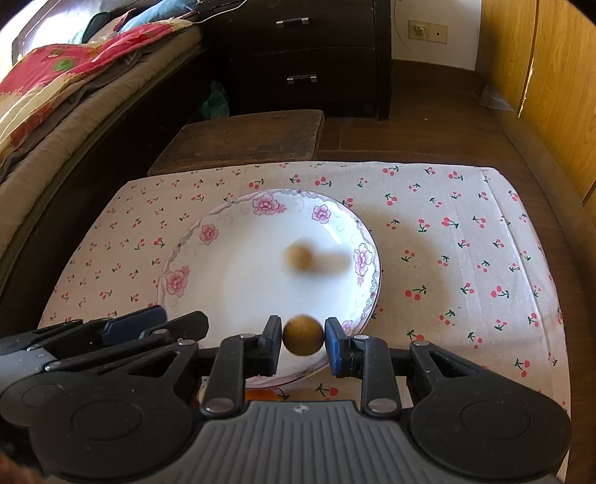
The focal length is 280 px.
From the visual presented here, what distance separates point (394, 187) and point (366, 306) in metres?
0.168

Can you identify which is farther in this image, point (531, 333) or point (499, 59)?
point (499, 59)

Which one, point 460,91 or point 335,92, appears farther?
point 460,91

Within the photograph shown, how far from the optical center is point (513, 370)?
159 millimetres

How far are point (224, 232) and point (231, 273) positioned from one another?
4.5 centimetres

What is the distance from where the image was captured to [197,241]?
0.257m

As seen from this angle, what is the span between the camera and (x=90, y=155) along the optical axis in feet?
1.178

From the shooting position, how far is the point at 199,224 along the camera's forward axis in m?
0.259

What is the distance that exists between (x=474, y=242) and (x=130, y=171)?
59.1 centimetres

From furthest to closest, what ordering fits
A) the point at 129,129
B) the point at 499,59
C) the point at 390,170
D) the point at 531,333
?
1. the point at 499,59
2. the point at 129,129
3. the point at 390,170
4. the point at 531,333

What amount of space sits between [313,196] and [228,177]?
0.491ft

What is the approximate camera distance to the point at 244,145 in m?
0.388

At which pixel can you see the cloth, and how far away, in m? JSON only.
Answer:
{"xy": [465, 238], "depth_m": 0.238}

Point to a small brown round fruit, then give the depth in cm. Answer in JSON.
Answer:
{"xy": [298, 256], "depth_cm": 24.7}

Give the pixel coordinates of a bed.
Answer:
(56, 104)

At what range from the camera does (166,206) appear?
1.113 feet

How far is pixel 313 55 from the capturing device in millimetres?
666

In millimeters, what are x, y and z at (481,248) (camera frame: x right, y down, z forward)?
(176, -11, 229)

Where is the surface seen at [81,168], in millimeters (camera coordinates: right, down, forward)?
(-373, -154, 343)

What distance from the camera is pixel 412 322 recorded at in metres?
0.204
